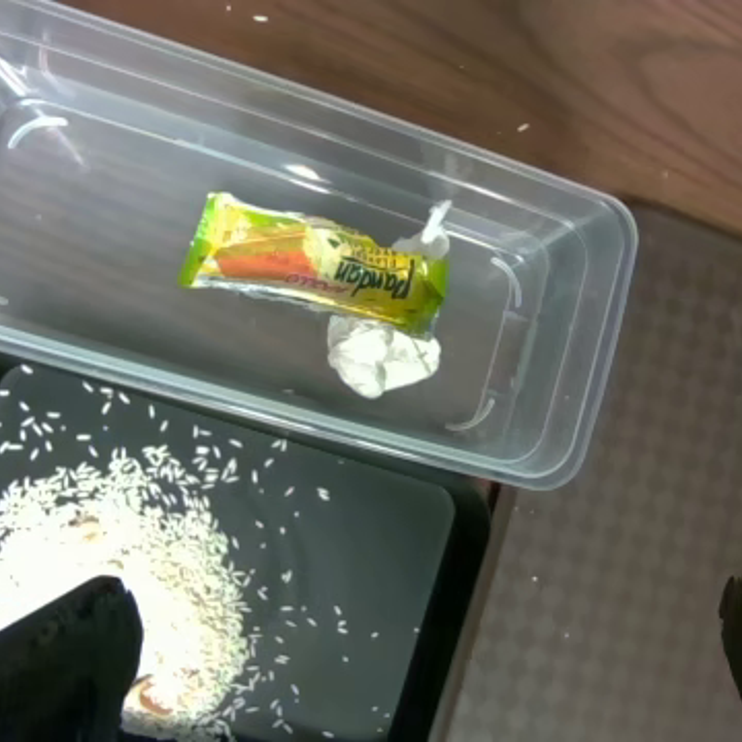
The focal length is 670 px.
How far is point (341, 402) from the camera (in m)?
0.369
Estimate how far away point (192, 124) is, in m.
0.359
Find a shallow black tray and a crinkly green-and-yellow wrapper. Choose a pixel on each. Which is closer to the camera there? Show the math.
Shallow black tray: pixel (409, 660), depth ≈ 37.2 cm
Crinkly green-and-yellow wrapper: pixel (266, 254), depth ≈ 33.7 cm
Compare the depths: 33.7 < 37.2
Closer to the camera: crinkly green-and-yellow wrapper
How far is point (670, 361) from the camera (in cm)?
40.7
